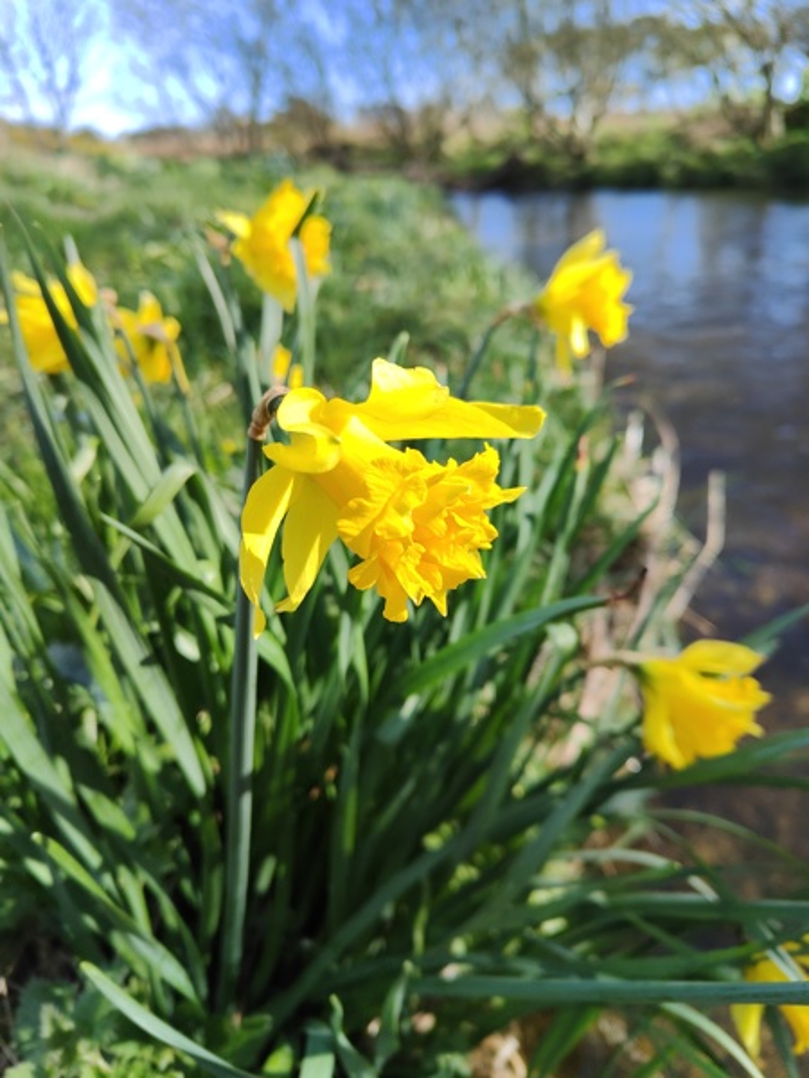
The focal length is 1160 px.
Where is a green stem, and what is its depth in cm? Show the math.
Pixel: (240, 777)
Opposite edges: (223, 1008), (250, 437)
Apparent size = √((250 - 223)² + (1008 - 437)²) = 572 px
Physical size ≈ 16.5 cm
Depth = focal length × physical size / apparent size = 1160 × 16.5 / 572 = 33.5 cm
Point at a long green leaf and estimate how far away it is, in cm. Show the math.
Pixel: (488, 644)
Opposite edges: (391, 690), (601, 597)
Apparent size = √((601 - 391)² + (690 - 597)²) = 230 px
Physical size ≈ 6.9 cm
Depth = focal length × physical size / apparent size = 1160 × 6.9 / 230 = 34.8 cm
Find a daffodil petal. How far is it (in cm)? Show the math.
Pixel: (435, 410)
Opposite edges: (353, 406), (540, 426)
Apparent size = √((540 - 353)² + (426 - 406)²) = 188 px
Physical size ≈ 4.4 cm
Depth = focal length × physical size / apparent size = 1160 × 4.4 / 188 = 27.1 cm
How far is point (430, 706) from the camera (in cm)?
40.6
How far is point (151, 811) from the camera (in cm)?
38.8
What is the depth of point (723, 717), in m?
0.387
